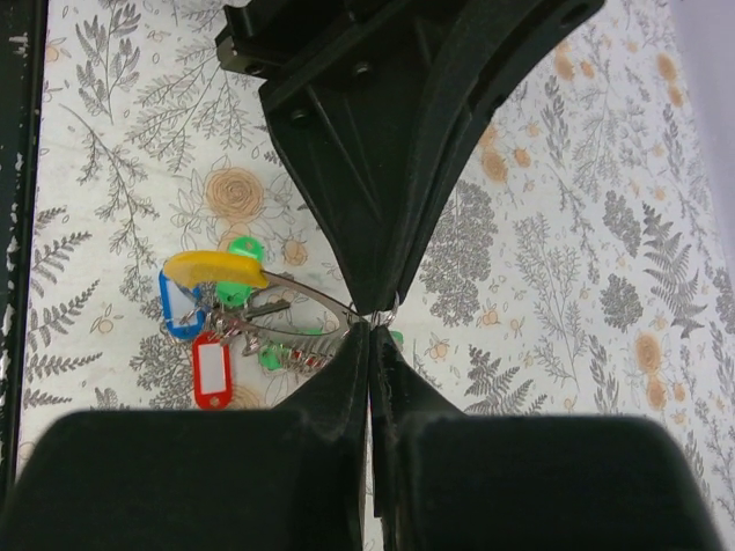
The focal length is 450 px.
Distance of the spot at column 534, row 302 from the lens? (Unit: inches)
15.9 in

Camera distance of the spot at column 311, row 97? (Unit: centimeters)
14.4 cm

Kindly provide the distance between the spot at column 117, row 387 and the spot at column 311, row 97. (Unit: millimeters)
210 mm

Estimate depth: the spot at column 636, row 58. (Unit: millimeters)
556 mm

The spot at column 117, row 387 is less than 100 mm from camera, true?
nope

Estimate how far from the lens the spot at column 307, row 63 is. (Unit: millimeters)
138 mm

